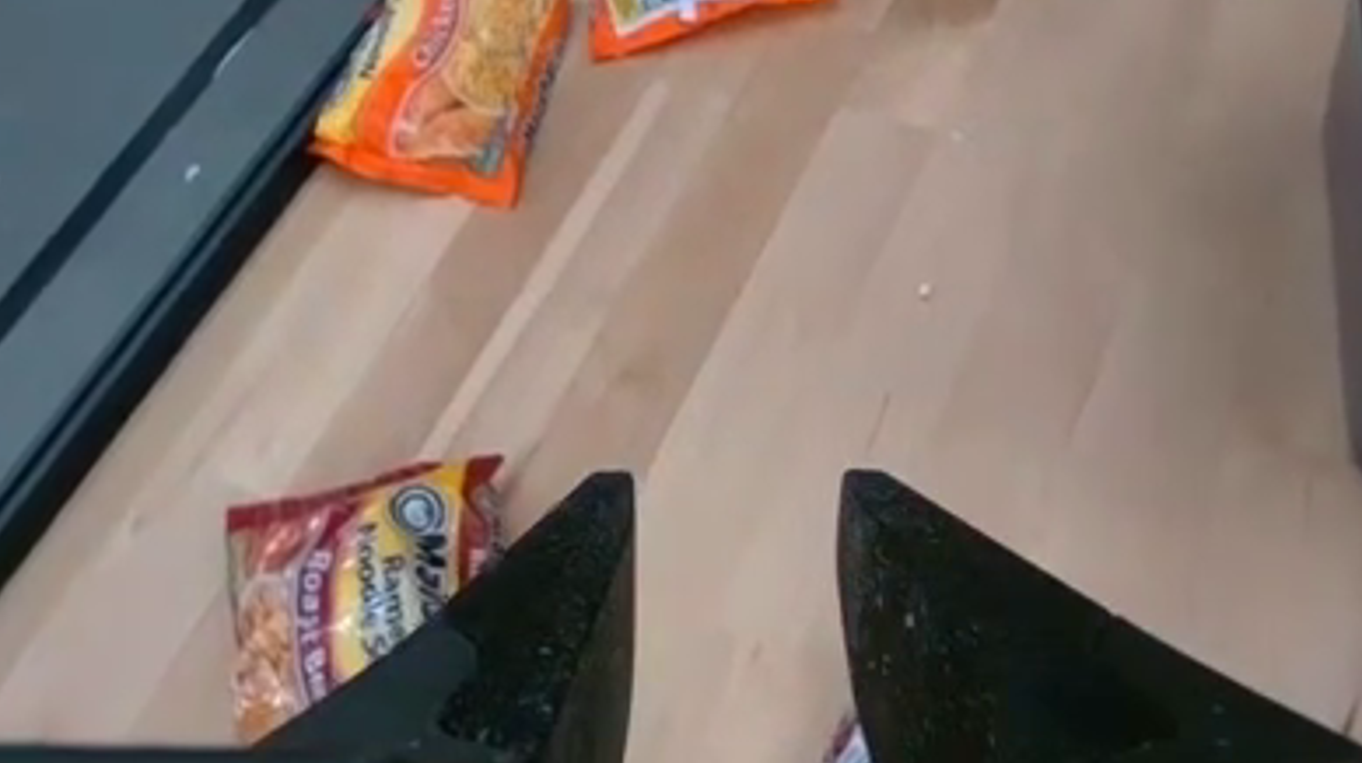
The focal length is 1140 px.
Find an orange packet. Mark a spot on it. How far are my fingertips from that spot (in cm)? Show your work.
Where the fingertips would meet: pixel (731, 513), depth ≈ 11.0 cm
Orange packet: pixel (432, 110), depth ≈ 53.5 cm
Ahead = object depth - fingertip depth = 53.5 - 11.0 = 42.5 cm
Right of the fingertips ≈ -10.2 cm
Down from the fingertips ≈ -11.6 cm
Distance = √(ahead² + right² + down²) = √(42.5² + (-10.2)² + (-11.6)²) = 45.2 cm
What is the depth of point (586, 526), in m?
0.09
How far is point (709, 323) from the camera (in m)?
0.47
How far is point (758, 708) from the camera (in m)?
0.38
